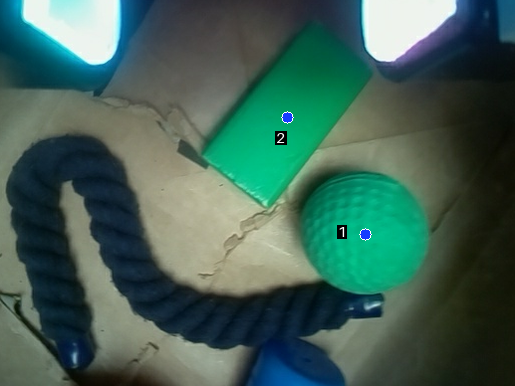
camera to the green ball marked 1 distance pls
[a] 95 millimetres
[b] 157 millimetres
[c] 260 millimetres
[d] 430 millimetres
a
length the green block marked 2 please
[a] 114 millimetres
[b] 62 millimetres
b
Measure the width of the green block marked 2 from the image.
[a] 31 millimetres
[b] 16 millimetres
a
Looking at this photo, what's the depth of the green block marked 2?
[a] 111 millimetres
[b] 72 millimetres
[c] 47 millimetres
a
